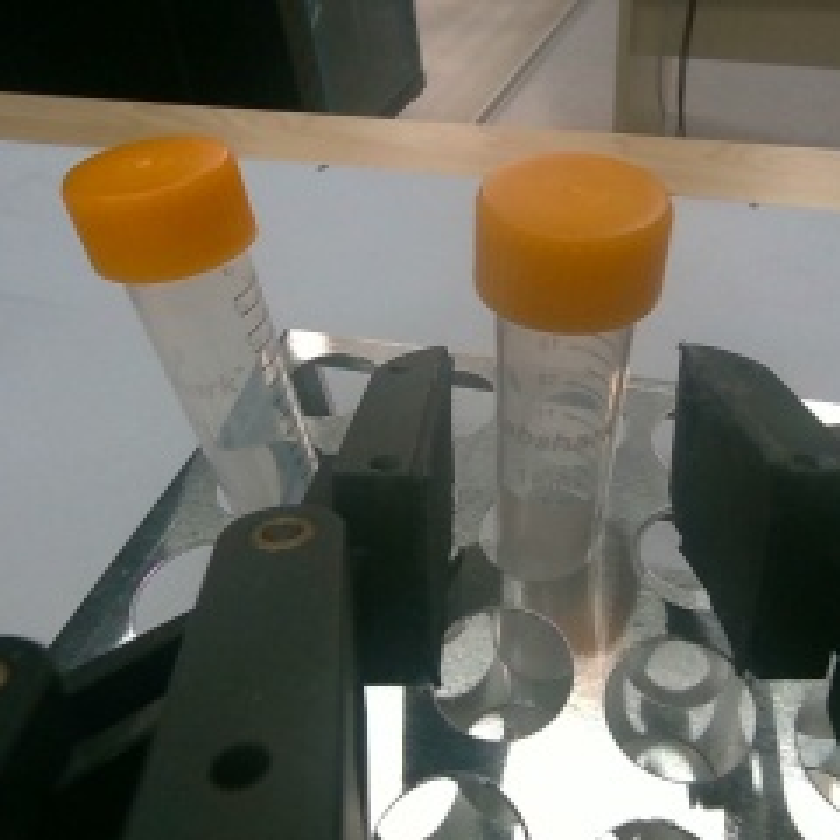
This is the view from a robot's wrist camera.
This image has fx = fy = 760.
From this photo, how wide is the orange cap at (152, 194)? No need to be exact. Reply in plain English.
2 centimeters

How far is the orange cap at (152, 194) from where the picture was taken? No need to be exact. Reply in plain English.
9 centimeters, roughly.

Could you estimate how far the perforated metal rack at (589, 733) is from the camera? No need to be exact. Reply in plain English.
Estimated at 9 centimeters.

